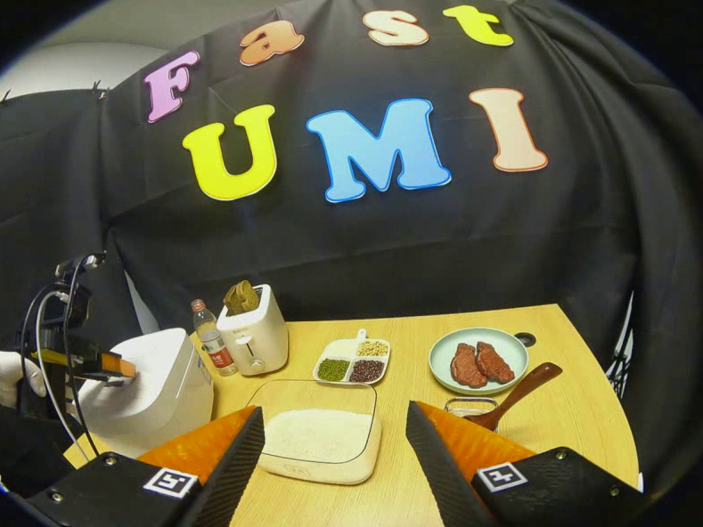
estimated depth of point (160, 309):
93.0 cm
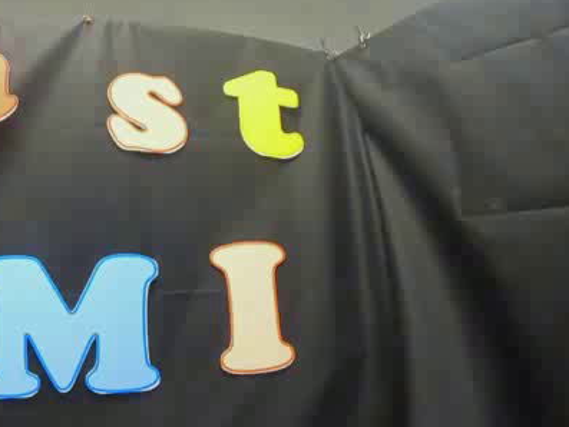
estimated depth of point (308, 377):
96.3 cm
